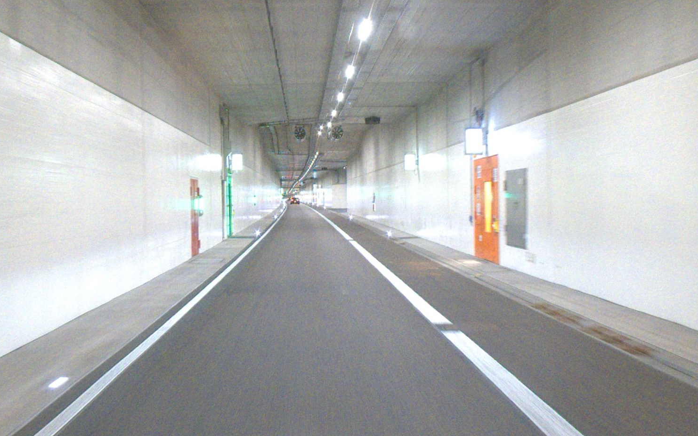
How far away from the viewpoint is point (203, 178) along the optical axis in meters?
21.9

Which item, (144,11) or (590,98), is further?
(144,11)

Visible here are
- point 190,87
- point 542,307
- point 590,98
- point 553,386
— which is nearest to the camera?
point 553,386

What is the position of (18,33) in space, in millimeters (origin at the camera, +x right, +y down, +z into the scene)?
(-3410, -1815, 7725)

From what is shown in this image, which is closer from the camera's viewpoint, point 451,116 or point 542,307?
point 542,307

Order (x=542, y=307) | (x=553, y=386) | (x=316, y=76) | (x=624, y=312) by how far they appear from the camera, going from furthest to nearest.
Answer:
1. (x=316, y=76)
2. (x=542, y=307)
3. (x=624, y=312)
4. (x=553, y=386)

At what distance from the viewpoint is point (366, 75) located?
2165cm

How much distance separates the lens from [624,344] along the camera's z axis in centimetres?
842

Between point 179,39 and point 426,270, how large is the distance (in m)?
7.33

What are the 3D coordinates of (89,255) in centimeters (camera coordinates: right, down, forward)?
(-349, 49, 1016)

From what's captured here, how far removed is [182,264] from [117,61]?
6.45 m

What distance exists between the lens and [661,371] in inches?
279

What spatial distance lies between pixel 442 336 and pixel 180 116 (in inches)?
439

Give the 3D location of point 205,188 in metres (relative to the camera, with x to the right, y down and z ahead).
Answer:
(-4.18, -0.81, 21.92)

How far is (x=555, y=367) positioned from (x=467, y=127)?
14477 millimetres

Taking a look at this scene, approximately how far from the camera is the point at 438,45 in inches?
718

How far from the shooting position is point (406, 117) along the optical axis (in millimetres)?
33399

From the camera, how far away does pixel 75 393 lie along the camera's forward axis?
5.97 m

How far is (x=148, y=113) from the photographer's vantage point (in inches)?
556

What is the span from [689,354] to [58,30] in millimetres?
7801

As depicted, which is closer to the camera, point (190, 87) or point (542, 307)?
point (542, 307)

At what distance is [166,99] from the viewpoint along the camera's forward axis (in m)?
15.9

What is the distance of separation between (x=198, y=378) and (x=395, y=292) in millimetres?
6402
